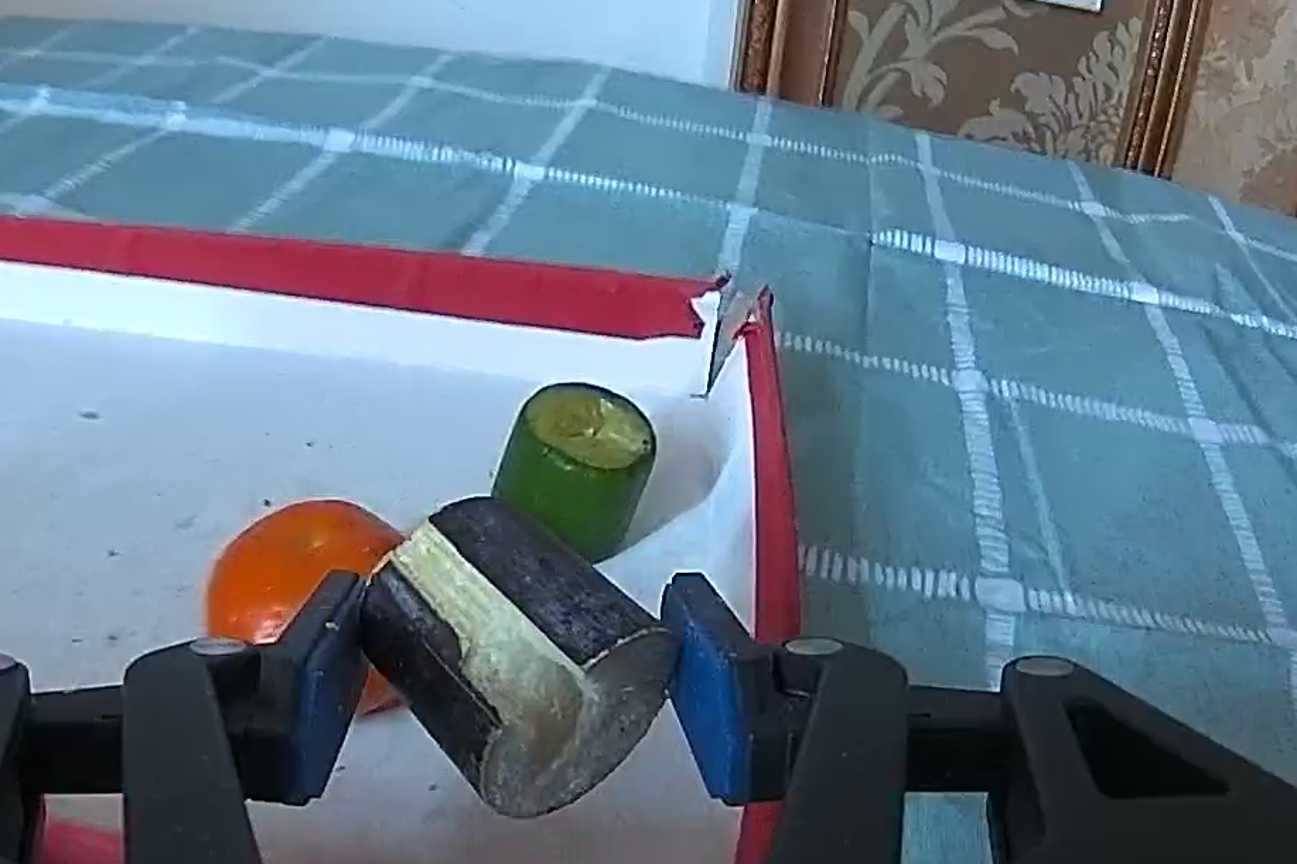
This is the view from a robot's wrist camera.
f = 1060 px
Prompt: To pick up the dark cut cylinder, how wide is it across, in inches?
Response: 1.5

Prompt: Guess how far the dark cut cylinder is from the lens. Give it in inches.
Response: 4.7

